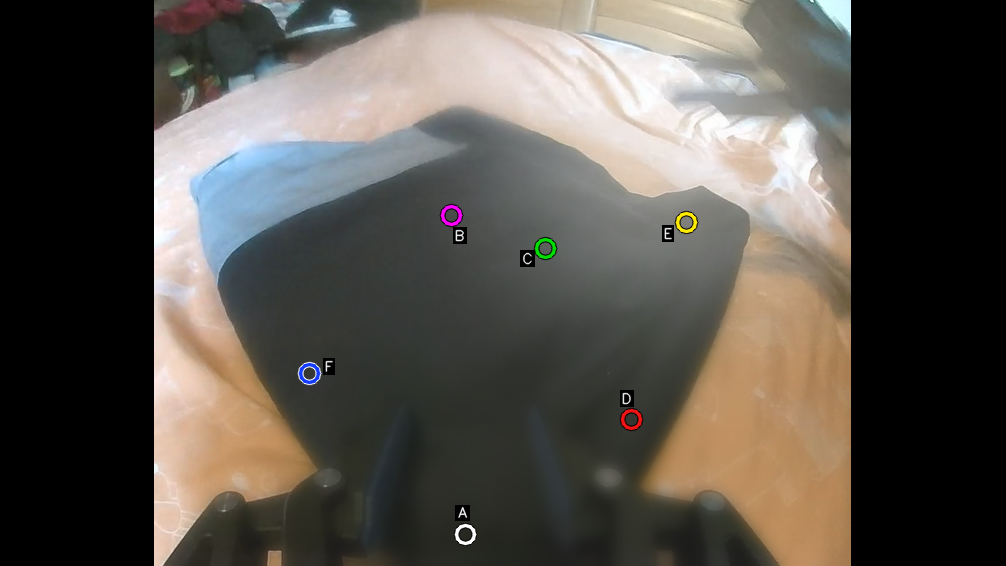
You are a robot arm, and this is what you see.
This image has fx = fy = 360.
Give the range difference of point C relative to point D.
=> 6.0 cm
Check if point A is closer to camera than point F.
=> yes
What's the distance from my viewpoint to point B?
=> 17.9 cm
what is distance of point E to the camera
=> 19.9 cm
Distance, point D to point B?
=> 12.7 cm
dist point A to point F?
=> 7.4 cm
